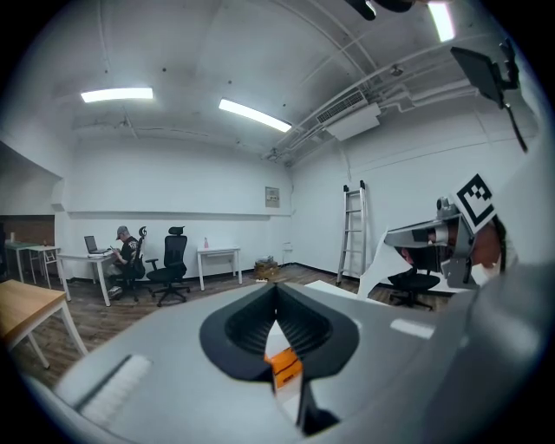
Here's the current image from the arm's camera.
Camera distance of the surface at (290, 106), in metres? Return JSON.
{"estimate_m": 1.795}

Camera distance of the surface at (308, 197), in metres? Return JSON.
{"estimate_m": 2.915}

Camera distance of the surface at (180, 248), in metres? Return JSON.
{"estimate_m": 1.712}

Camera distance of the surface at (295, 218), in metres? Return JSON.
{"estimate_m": 3.258}

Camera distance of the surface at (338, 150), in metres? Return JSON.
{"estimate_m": 2.241}

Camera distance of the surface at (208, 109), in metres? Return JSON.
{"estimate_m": 1.628}

